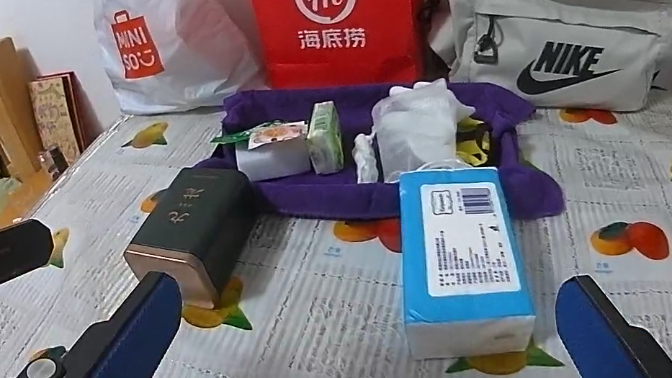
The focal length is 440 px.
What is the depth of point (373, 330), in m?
0.33
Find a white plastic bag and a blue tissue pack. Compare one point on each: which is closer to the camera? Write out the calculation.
White plastic bag: pixel (173, 50), depth ≈ 55.9 cm
Blue tissue pack: pixel (466, 284), depth ≈ 28.9 cm
Compare the depths: 28.9 < 55.9
Closer to the camera: blue tissue pack
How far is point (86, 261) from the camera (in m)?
0.40
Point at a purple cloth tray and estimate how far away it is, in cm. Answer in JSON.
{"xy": [534, 194], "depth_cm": 40.9}
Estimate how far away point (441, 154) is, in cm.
41.8
